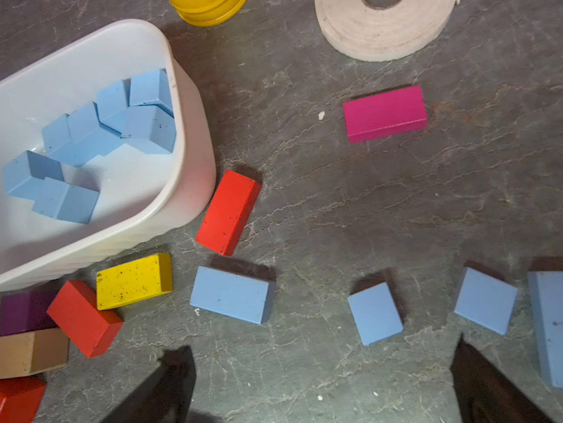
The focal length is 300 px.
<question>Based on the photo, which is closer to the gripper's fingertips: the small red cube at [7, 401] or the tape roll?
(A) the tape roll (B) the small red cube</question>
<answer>A</answer>
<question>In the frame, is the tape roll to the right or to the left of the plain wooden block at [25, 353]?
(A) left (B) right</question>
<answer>B</answer>
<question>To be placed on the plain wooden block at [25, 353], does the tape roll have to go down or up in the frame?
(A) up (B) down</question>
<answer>B</answer>
